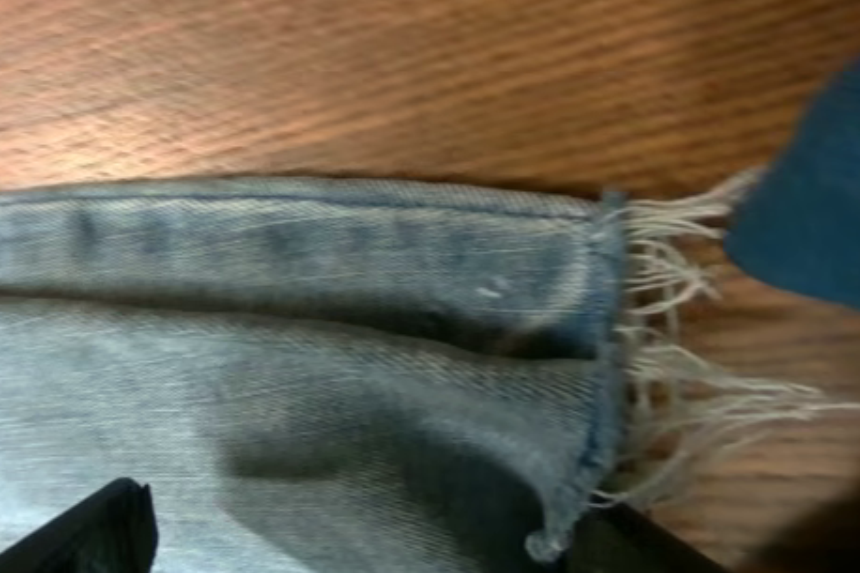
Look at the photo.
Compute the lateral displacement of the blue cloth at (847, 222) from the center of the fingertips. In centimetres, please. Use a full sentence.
Laterally, the blue cloth at (847, 222) lies away from the gripper tips by 5.2 cm to the right.
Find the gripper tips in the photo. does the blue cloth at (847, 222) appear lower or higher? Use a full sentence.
In the photo, the blue cloth at (847, 222) appears higher than the gripper tips.
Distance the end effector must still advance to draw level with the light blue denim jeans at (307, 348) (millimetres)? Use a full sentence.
In the gripper's forward direction, the gap from the tips to the light blue denim jeans at (307, 348) measures 20 mm.
